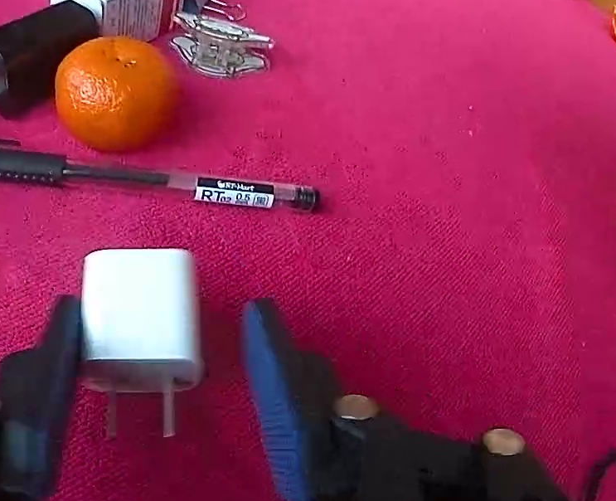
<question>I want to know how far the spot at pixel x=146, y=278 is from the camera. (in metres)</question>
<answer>Approximately 0.11 metres.</answer>
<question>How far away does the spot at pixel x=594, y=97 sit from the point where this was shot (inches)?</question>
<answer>The camera is 13 inches from the spot at pixel x=594, y=97.</answer>
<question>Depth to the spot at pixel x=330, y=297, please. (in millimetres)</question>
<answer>Somewhere near 158 millimetres.</answer>
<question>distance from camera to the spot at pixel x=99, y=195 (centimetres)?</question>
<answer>15 centimetres, roughly.</answer>
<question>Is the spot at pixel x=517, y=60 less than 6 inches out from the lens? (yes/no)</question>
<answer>no</answer>
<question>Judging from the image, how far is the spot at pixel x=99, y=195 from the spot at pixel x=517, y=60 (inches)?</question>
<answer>Straight line: 11 inches.</answer>
